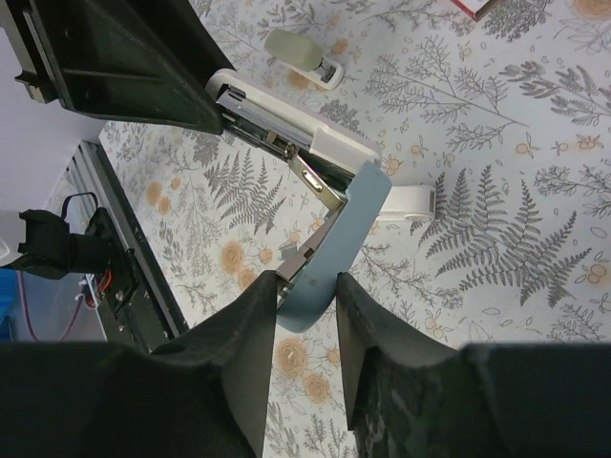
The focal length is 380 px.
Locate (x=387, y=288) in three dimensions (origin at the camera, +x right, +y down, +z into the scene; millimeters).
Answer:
(72, 51, 342)

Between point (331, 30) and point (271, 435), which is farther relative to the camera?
point (331, 30)

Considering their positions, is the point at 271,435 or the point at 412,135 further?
the point at 271,435

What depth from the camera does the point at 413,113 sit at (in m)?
0.355

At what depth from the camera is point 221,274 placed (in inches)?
18.51

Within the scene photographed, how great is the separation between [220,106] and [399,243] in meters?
0.212

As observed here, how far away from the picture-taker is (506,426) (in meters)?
0.030

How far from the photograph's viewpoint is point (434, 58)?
0.352 meters

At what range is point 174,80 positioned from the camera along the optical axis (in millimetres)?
180

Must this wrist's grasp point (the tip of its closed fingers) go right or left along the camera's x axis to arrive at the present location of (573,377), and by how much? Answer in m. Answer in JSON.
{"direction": "right", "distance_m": 0.024}

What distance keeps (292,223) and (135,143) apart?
0.397 meters

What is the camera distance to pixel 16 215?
486 millimetres

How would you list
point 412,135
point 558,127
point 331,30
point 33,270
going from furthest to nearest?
point 33,270, point 331,30, point 412,135, point 558,127

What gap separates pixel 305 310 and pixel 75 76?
16.3 centimetres

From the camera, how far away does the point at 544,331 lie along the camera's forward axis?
26.8cm

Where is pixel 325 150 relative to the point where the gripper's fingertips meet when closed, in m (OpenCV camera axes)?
(0.009, -0.061, 0.043)

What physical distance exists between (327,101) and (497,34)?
17.4cm

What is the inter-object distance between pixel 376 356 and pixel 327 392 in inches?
12.66

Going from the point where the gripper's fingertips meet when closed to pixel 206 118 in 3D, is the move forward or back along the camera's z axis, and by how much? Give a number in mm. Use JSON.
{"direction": "forward", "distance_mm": 39}

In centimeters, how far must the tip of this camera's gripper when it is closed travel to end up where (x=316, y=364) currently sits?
25.0

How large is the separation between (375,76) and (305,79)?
0.094 m

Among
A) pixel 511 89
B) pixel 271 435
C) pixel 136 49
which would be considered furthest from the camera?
pixel 271 435

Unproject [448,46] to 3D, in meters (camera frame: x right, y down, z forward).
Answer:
(0.130, -0.175, 0.346)

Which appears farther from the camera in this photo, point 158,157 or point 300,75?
point 158,157

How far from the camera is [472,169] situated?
316mm

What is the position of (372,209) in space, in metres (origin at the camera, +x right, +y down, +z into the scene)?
(0.031, -0.011, 0.180)

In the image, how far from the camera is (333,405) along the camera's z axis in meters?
0.354
